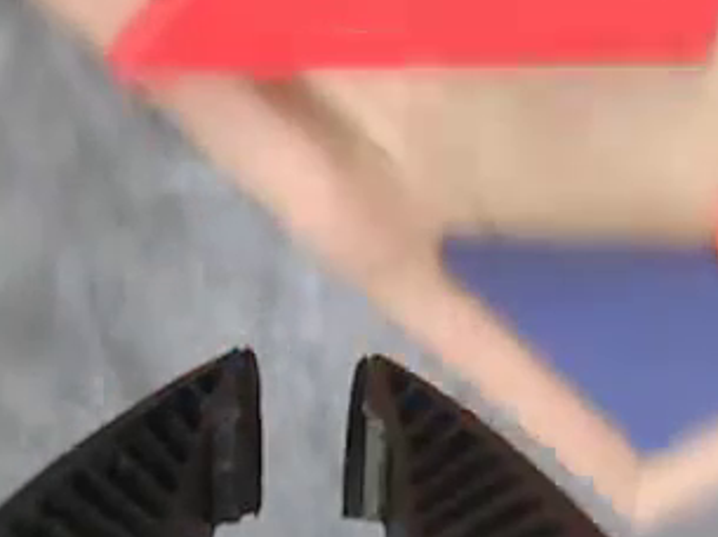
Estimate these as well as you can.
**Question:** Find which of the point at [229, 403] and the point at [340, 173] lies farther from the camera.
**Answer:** The point at [340, 173]

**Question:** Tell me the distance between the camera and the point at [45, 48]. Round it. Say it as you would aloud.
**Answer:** Thirteen centimetres

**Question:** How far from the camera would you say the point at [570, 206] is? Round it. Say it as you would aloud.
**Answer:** Fourteen centimetres

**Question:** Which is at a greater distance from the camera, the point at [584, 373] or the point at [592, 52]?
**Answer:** The point at [584, 373]

